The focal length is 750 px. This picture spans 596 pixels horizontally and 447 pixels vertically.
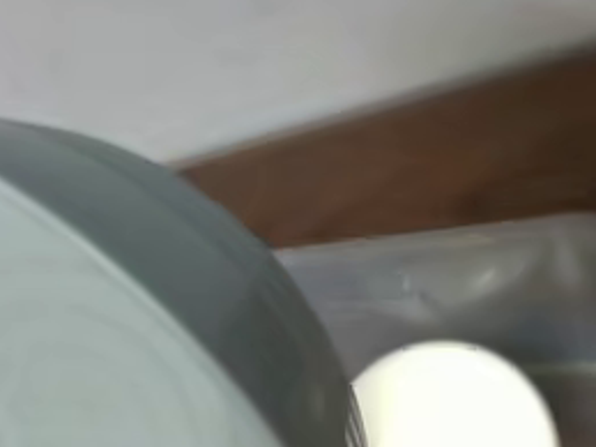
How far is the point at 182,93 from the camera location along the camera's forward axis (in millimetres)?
525

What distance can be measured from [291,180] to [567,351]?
0.824 ft

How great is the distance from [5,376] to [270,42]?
14.86 inches

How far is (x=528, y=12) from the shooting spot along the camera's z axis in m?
0.462

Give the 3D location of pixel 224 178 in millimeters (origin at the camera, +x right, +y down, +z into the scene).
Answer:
(-57, -34, 603)

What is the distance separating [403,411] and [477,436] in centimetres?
3.9

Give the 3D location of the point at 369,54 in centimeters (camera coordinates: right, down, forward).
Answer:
(4.8, -10.9, 49.4)

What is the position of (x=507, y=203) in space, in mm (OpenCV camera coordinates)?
(133, -12, 466)

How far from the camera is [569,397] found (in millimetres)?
383

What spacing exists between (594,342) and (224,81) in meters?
0.288

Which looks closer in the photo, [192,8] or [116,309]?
[116,309]

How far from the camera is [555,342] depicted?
15.54 inches

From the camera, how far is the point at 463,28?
18.70 inches

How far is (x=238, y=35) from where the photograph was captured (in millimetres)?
470

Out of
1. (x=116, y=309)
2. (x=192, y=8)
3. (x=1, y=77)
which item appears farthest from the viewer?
(x=1, y=77)

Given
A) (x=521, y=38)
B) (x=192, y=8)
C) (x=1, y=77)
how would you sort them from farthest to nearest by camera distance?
(x=1, y=77)
(x=521, y=38)
(x=192, y=8)

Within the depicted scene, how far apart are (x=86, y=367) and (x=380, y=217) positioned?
394 mm

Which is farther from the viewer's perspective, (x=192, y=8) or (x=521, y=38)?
(x=521, y=38)

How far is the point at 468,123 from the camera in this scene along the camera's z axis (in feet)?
1.676

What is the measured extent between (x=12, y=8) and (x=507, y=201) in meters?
0.320

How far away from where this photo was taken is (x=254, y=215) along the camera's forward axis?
567 mm

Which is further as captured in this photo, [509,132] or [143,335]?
[509,132]

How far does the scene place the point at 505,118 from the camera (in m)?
0.497
